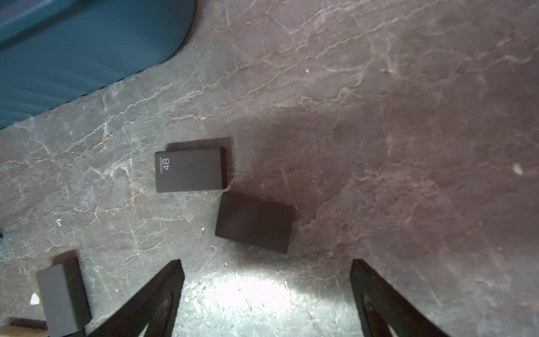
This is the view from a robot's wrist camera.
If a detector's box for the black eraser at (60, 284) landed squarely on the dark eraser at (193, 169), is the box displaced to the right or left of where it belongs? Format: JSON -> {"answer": "right"}
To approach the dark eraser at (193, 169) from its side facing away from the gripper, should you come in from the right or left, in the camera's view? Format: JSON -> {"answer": "left"}
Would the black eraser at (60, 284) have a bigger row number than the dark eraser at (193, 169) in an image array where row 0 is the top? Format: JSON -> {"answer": "yes"}
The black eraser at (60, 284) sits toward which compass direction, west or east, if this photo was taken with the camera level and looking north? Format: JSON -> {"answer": "west"}
